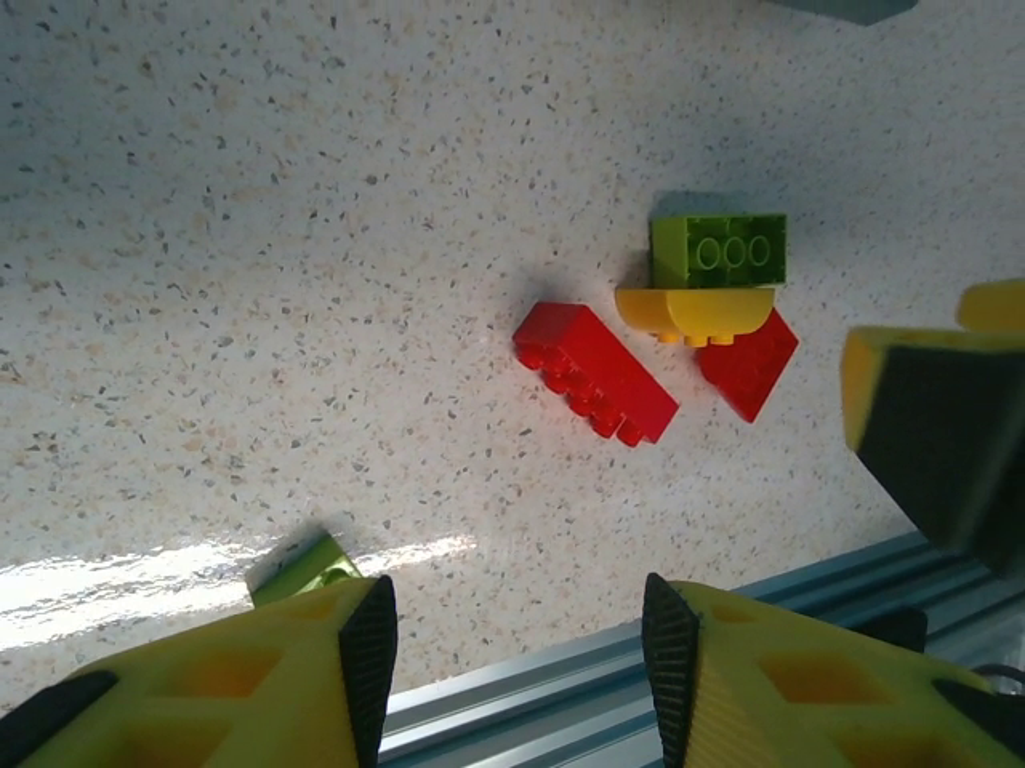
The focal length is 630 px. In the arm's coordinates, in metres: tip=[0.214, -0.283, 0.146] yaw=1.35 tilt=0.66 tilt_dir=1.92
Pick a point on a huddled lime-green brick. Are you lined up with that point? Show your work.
Huddled lime-green brick: pixel (699, 252)
Going straight down, the gripper lands at: (302, 440)
Error right in the image ≈ 0.157 m
Error up in the image ≈ 0.065 m
Image right, in the arm's axes = (cos(yaw), sin(yaw)) = (cos(1.35), sin(1.35)) = (0.219, 0.976)
Image up, in the arm's axes = (-sin(yaw), cos(yaw)) = (-0.976, 0.219)
Move = error right × image right + error up × image up = 0.157 × (0.219, 0.976) + 0.065 × (-0.976, 0.219) = (-0.029, 0.167) m
Target = tip + move = (0.214, -0.283) + (-0.029, 0.167) = (0.185, -0.116) m
Distance to move = √((-0.029)² + 0.167²) = 0.169 m
Lined up (within 0.02 m)? 0.169 ≥ 0.02, so no
